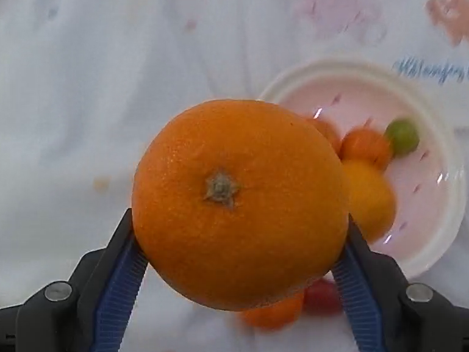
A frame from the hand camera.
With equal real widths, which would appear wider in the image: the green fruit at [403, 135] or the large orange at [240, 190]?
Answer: the large orange
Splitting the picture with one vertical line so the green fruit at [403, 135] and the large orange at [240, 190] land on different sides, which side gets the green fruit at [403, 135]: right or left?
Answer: right
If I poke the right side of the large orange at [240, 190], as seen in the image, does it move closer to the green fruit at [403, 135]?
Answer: no
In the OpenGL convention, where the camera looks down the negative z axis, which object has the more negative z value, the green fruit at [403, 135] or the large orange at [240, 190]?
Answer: the green fruit
